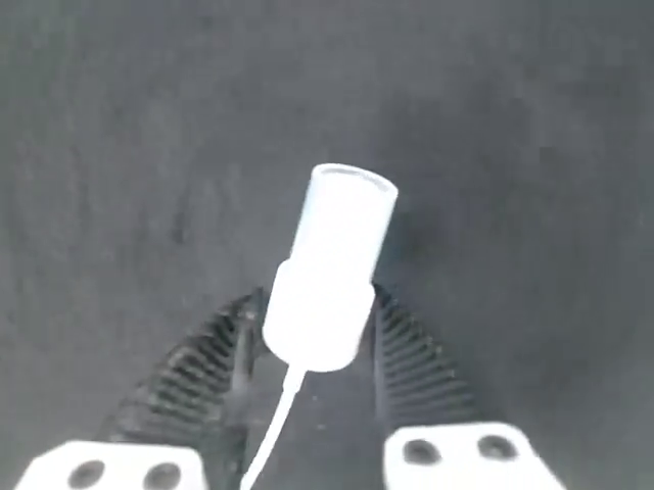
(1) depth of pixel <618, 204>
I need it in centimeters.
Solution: I'd say 13.8 cm.
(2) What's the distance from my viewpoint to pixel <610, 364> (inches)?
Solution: It's 6.0 in away.
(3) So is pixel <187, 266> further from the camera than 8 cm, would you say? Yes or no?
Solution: yes
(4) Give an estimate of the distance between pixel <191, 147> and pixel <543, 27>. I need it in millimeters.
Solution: Around 100 mm, point to point.
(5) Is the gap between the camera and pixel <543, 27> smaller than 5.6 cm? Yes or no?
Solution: no
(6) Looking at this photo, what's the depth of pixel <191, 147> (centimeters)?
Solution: Around 12.7 cm.
